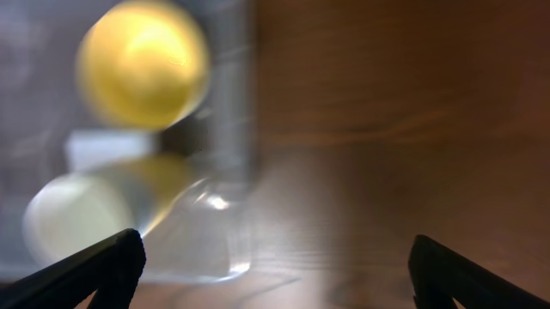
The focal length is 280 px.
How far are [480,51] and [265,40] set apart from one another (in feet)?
0.80

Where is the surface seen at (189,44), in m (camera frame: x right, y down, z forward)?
(-0.083, -0.110, 0.278)

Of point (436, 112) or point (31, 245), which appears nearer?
point (436, 112)

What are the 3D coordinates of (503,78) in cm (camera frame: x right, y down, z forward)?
(26.2, -8.5, 31.3)

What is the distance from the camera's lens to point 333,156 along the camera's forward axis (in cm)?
34.6

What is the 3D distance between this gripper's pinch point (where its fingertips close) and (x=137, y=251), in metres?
0.05

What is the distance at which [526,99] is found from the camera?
1.035 feet

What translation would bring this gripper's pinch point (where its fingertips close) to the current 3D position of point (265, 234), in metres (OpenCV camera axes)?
(-0.009, 0.074, 0.278)

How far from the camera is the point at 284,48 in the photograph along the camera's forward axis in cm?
32.6

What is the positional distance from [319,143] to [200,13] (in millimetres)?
209

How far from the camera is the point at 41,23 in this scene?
1.120 ft

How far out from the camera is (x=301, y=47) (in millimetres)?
325

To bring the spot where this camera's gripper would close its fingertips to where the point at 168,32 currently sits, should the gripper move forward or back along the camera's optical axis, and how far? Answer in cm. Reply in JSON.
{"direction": "forward", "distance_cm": 17.8}

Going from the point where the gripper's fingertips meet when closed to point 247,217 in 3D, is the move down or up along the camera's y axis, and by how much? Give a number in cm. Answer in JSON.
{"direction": "down", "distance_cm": 5.0}

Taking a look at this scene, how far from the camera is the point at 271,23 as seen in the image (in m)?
0.32

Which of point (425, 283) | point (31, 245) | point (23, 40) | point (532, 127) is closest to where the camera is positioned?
point (425, 283)

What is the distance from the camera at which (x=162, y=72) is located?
0.29 m

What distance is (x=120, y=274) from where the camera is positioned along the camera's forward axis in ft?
0.28

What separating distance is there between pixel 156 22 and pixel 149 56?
0.03m

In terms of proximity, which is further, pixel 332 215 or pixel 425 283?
pixel 332 215

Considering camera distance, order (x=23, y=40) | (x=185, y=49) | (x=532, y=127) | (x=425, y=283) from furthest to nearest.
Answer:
(x=23, y=40) → (x=532, y=127) → (x=185, y=49) → (x=425, y=283)

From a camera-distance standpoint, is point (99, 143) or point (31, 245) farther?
point (31, 245)

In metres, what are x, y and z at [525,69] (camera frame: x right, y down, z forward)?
(0.284, -0.094, 0.310)

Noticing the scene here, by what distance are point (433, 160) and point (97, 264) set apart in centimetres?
35.8

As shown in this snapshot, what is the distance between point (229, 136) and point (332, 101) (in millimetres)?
133

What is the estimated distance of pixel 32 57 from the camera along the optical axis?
350mm

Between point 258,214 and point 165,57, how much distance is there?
217 mm
